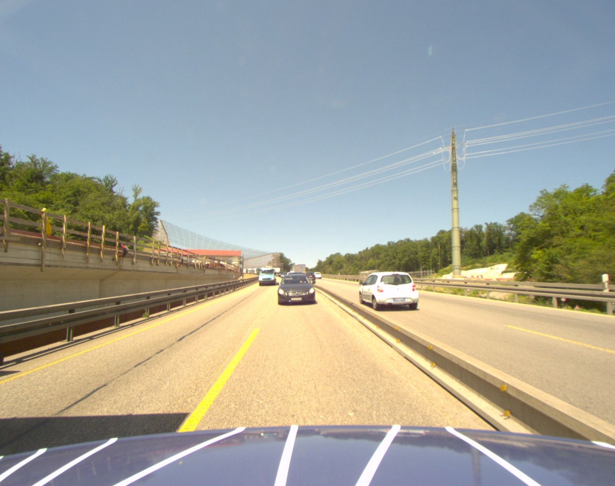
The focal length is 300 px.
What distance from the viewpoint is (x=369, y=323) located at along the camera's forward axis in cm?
793

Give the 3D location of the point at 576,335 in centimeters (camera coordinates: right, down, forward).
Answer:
(629, 222, 722)

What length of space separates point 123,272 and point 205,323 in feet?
35.2

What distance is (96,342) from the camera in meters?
7.38

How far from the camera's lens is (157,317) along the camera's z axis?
11.9m

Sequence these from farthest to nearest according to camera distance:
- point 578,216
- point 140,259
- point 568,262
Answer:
point 578,216 → point 568,262 → point 140,259

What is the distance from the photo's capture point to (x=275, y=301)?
16960 millimetres

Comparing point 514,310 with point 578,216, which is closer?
point 514,310

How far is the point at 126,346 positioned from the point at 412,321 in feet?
26.6

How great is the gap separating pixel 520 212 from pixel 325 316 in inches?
3134

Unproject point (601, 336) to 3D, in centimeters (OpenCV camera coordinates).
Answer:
(660, 216, 695)

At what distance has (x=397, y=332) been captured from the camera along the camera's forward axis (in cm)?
562

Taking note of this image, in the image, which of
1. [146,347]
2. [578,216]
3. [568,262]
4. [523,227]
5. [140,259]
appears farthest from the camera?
[523,227]

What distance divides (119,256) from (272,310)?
10375mm

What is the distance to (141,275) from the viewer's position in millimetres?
20489

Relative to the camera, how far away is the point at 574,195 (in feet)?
200

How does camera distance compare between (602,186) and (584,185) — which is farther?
(602,186)

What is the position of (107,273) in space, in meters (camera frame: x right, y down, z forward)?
(-11.14, 1.71, 16.00)

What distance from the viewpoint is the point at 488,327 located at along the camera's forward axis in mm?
8263

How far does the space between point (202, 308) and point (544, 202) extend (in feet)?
226

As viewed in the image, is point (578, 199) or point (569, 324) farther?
point (578, 199)

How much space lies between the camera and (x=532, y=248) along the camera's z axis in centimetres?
7396

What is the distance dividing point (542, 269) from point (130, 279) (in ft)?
204
